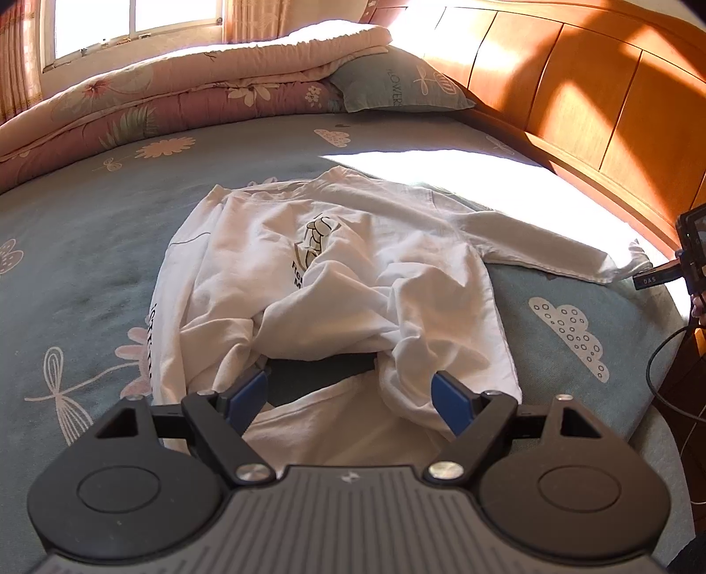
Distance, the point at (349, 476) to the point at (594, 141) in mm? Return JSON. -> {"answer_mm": 900}
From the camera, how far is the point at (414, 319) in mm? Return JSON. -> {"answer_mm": 218}
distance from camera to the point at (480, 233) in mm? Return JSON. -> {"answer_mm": 397}
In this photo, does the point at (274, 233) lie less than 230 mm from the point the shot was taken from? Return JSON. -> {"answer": false}
